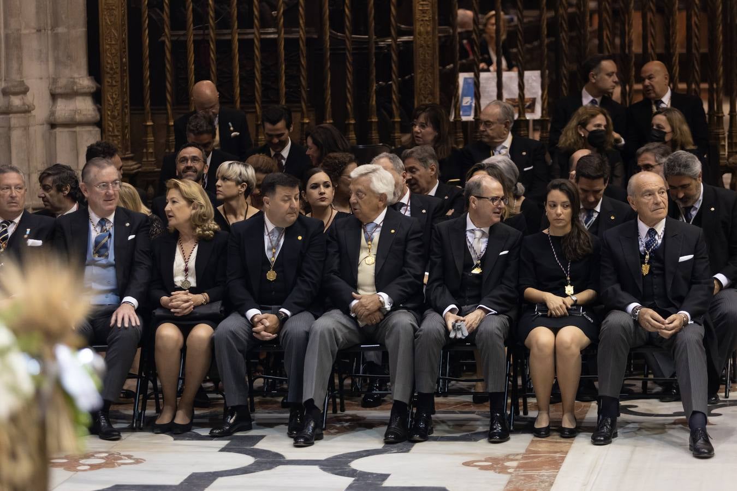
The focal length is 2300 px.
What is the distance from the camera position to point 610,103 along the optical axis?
50.2 ft

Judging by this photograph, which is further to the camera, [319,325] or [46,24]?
[46,24]

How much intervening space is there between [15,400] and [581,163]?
906cm

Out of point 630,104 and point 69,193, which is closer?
point 69,193

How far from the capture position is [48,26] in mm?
17062

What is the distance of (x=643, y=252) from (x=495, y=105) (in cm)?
351

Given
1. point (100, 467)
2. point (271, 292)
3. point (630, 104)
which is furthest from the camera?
point (630, 104)

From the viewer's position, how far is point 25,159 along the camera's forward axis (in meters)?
16.9

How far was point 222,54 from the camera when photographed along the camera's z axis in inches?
682

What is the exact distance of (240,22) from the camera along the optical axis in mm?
17844

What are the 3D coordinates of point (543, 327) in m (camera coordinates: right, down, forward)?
(0.83, 0.39, 10.89)

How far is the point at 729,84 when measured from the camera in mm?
16359

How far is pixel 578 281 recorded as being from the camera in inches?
444

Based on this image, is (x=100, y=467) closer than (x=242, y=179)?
Yes

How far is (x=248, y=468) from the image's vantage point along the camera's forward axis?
32.2 feet

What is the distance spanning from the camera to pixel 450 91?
62.5ft

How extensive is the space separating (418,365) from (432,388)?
0.14 m

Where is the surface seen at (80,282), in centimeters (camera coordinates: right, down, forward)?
(-43, 6, 345)

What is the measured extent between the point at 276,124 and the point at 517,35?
6.99ft

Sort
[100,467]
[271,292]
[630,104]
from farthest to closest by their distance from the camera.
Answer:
[630,104], [271,292], [100,467]

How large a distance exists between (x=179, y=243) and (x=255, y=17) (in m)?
4.76

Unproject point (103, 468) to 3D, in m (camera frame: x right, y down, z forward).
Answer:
(-1.14, 0.96, 9.91)

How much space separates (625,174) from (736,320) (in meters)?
3.63
